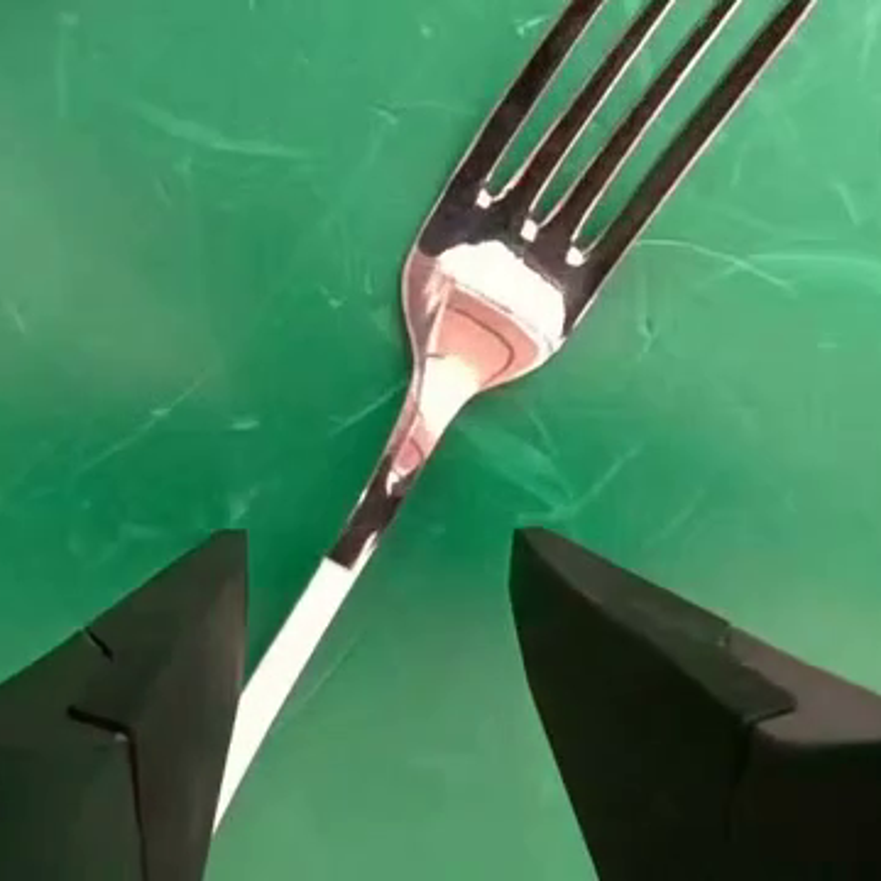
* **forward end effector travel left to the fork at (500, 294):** 1.4cm.
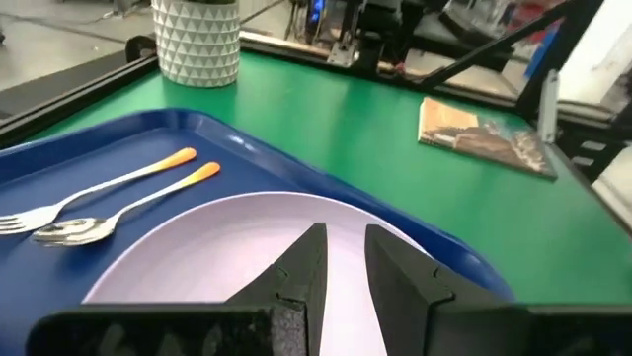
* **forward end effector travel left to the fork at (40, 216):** 14.1cm.
